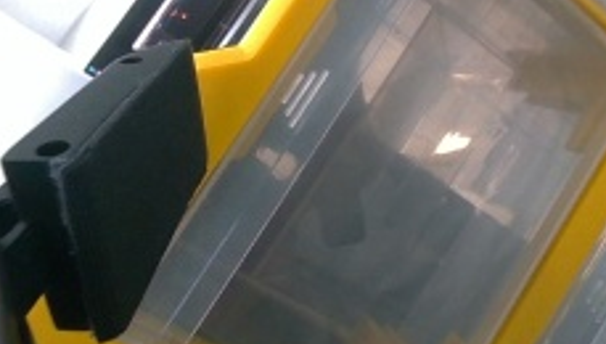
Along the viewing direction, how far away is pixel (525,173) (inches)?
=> 5.5 in
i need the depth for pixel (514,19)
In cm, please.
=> 13.3 cm
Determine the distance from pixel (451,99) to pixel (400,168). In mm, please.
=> 21 mm
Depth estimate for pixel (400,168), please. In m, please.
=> 0.134 m
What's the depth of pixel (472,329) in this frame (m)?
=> 0.143 m
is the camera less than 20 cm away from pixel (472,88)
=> yes
